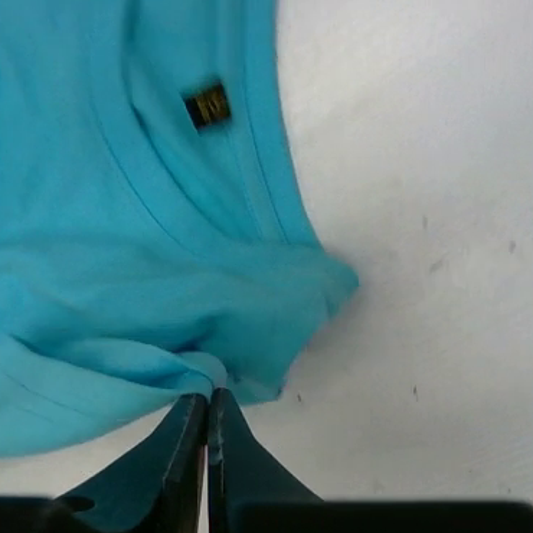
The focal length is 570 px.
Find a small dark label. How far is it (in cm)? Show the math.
Position in the image: (208, 108)
Endpoints: (190, 112), (226, 99)
Apparent size = sqrt((226 - 190)**2 + (112 - 99)**2) = 38 px
Real size ~ 1.4 cm
Depth = focal length * real size / apparent size = 570 * 1.4 / 38 = 21.0 cm
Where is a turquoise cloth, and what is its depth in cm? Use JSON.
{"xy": [19, 257], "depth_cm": 23.4}
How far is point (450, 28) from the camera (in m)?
0.191
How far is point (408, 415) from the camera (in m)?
0.242
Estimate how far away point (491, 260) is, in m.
0.214
